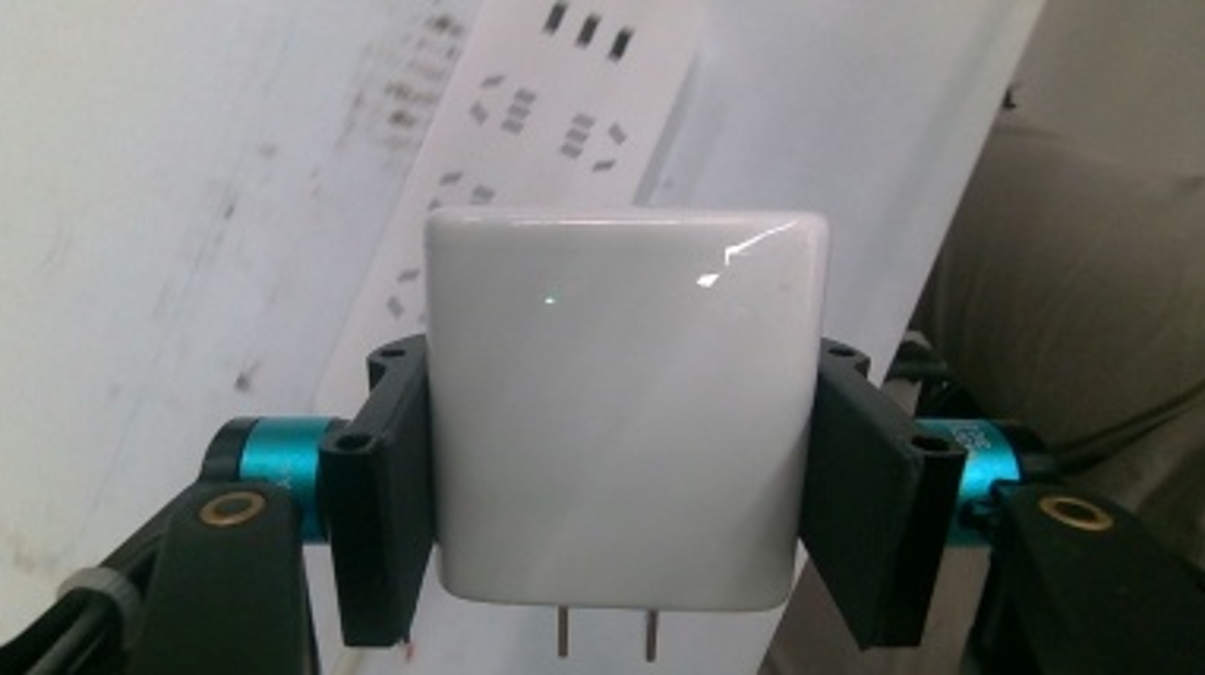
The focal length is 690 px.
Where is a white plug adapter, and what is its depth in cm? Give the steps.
Location: (626, 320)
Opposite edges: (613, 603), (627, 213)
Size in the image = √((627 − 613)² + (603 − 213)²) = 390 px
True size ≈ 5.4 cm
Depth = focal length × true size ÷ size in the image = 690 × 5.4 ÷ 390 = 9.6 cm
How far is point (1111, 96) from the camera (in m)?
0.994
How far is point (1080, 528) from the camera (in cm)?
6.9
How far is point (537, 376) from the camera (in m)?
0.090
